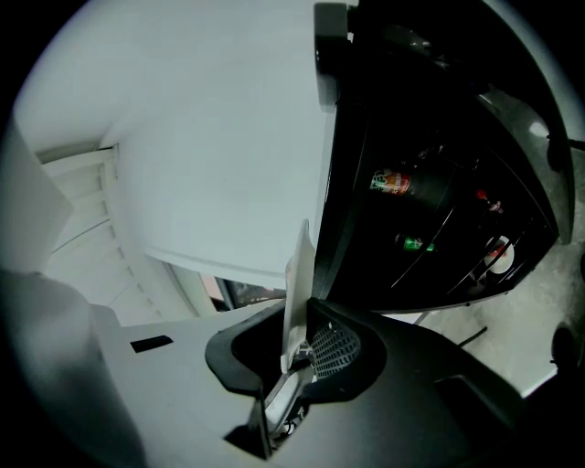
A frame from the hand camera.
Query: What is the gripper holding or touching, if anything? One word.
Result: Unclear
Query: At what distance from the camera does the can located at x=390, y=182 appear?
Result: Estimated at 22.0 cm.
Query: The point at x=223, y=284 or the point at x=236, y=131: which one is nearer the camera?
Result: The closer one is the point at x=236, y=131.
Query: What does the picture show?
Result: A wide-angle wrist-camera view shows a gripper in front of a dark, open fridge-like cabinet with a few drinks or similar items inside.
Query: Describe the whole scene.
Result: A fisheye view looks past a gripper toward a large pale surface and a black cabinet with shelves. A few colourful items, with red, green and white parts, sit in the cabinet's dark interior. A grey floor is visible on the right, and a white panelled surface is on the left.
